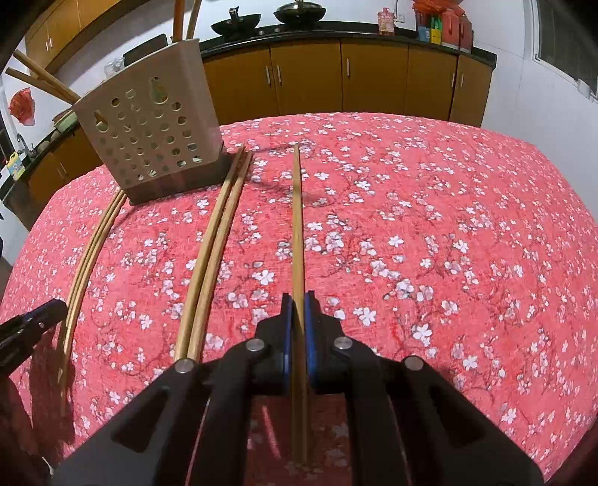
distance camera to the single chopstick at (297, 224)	0.165 m.
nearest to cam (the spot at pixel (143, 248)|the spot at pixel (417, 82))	The spot at pixel (143, 248).
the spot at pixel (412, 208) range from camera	0.169 m.
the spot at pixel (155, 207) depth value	0.203 m.
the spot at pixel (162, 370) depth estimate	0.107 m.
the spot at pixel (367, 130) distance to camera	0.260 m.
